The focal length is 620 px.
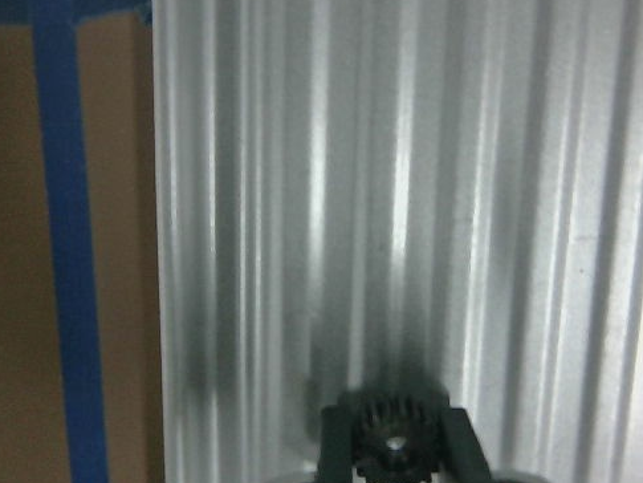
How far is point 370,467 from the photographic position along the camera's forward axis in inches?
5.98

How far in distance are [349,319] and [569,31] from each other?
0.086m

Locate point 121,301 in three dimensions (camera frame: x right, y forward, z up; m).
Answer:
(-0.050, 0.157, -0.015)

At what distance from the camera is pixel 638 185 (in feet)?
0.477

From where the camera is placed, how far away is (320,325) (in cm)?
15.5

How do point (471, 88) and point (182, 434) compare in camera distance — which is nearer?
point (471, 88)

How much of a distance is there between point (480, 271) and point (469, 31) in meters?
0.057

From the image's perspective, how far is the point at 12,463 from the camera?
0.167m

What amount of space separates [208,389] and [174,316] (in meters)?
0.021

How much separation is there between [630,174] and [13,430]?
16.9 centimetres

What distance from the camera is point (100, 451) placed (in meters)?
0.166

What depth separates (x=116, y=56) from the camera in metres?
0.144

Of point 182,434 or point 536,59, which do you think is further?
point 182,434

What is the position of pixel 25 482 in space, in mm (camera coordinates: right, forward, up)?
(-78, 168, -64)

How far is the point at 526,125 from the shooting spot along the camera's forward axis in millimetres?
143

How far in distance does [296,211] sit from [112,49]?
0.186 ft

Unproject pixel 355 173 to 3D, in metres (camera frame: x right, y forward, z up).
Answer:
(0.008, 0.147, 0.016)

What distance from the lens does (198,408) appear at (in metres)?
0.161

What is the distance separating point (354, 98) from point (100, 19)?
0.201 feet

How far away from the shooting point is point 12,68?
5.73 inches
